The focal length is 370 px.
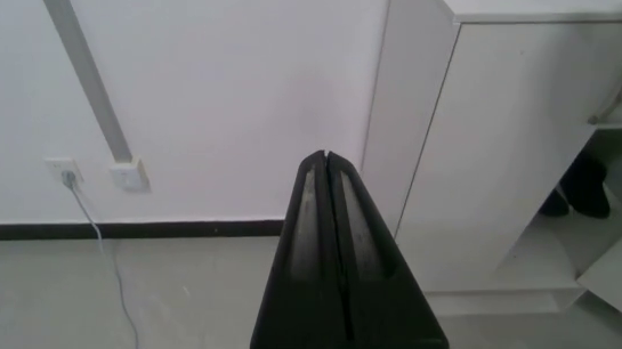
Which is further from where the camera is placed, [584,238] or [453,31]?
[584,238]

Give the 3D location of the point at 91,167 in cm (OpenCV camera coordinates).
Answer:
(-55.7, -1.9, 92.4)

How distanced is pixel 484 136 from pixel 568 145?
5.88 inches

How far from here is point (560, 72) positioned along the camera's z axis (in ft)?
1.578

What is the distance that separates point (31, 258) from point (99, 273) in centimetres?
22.4

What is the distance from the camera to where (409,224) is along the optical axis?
2.223 ft

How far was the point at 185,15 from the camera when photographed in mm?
684

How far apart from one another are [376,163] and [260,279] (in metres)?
0.491

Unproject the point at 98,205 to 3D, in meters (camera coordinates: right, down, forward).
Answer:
(-0.600, 0.089, 1.026)

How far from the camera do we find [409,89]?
1.974 ft

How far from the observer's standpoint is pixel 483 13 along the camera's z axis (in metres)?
0.422

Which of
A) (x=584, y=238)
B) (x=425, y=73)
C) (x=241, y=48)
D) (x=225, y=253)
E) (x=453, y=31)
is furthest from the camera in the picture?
(x=225, y=253)

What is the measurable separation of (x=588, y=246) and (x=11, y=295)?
4.936ft

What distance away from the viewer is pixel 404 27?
0.609 m

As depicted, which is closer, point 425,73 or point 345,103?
point 425,73

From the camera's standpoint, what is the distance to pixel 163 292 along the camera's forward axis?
101.6 cm

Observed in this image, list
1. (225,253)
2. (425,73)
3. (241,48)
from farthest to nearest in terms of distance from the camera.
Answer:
(225,253), (241,48), (425,73)

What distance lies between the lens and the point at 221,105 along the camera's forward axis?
824 millimetres

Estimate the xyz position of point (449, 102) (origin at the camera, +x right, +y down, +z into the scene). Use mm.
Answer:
(179, -94, 495)

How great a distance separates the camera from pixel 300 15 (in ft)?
2.300

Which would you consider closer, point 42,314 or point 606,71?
point 606,71

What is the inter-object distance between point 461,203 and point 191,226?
0.764m

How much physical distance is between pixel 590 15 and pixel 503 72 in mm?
99
